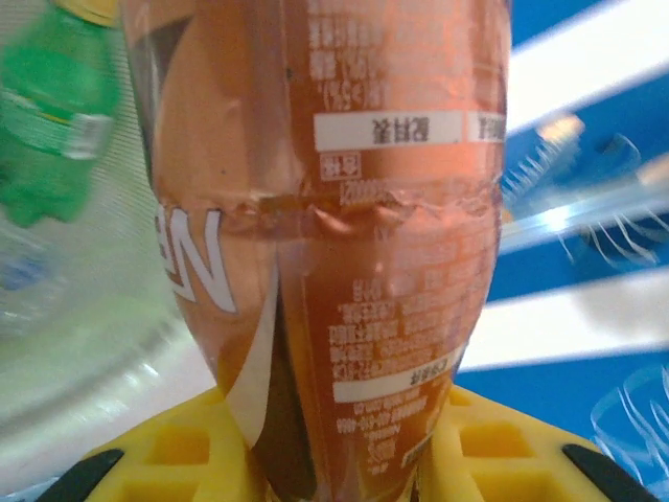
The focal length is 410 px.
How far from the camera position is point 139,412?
161 mm

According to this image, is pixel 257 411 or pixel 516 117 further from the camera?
pixel 516 117

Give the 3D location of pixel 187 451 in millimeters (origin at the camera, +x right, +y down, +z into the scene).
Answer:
(-23, 32, 65)

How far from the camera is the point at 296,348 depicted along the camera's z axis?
0.055 meters

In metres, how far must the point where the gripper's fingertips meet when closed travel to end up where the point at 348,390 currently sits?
0.042

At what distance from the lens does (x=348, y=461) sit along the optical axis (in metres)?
0.057

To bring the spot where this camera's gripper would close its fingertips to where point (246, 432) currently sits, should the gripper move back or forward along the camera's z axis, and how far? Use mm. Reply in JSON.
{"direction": "back", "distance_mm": 28}

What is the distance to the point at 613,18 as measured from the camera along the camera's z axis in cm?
39.1

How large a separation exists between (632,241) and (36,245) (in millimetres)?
789

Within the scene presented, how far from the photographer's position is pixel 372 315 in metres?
0.054

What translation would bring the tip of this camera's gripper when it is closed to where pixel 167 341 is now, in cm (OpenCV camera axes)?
(-7.2, 0.3, 7.8)

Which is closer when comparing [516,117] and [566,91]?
[566,91]

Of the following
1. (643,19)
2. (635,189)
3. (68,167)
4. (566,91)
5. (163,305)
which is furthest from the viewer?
(635,189)

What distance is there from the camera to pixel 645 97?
0.485 metres

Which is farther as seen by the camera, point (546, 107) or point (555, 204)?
point (555, 204)

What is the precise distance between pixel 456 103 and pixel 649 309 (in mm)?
744

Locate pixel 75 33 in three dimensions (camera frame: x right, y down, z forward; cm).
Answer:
(-13.2, -11.0, 20.6)

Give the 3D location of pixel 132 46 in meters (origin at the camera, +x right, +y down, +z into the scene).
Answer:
(-0.031, -0.031, 0.062)

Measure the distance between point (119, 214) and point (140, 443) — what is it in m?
0.245

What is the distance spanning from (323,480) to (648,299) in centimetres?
75.1

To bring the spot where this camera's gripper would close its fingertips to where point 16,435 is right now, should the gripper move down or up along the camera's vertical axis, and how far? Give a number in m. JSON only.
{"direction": "down", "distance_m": 0.025}

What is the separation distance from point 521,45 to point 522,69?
1.36 inches

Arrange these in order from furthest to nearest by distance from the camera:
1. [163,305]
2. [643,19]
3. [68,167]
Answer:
[643,19]
[68,167]
[163,305]

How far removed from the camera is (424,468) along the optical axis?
0.190 ft

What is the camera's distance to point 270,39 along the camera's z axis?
5.1 centimetres

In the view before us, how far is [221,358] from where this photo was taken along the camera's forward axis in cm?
6.2

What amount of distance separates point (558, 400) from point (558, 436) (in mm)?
713
